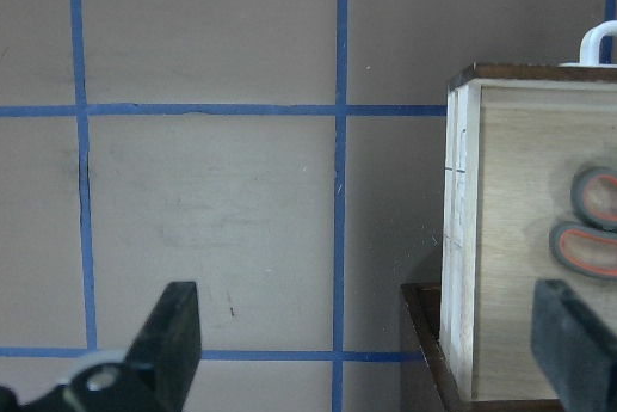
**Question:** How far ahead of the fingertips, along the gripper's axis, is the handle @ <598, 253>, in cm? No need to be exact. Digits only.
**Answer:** 23

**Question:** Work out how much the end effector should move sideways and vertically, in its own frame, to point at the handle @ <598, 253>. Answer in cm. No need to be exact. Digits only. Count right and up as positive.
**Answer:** +18, -8

